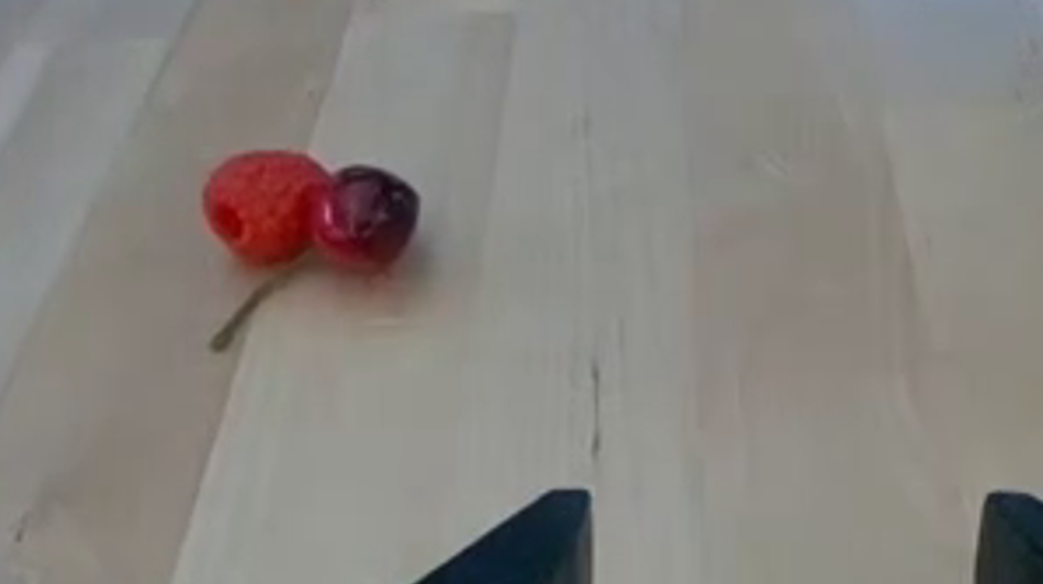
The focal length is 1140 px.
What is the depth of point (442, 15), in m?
0.31
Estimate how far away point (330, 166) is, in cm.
26.9
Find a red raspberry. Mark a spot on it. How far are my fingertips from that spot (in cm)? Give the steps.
Where the fingertips would meet: at (794, 543), depth ≈ 11.0 cm
Red raspberry: at (264, 187), depth ≈ 23.9 cm
Forward = object depth − fingertip depth = 23.9 − 11.0 = 12.9 cm
Right of the fingertips ≈ -10.0 cm
Down from the fingertips ≈ -5.3 cm
Total distance = √(forward² + right² + down²) = √(12.9² + (-10.0)² + (-5.3)²) = 17.2 cm
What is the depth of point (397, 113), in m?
0.28
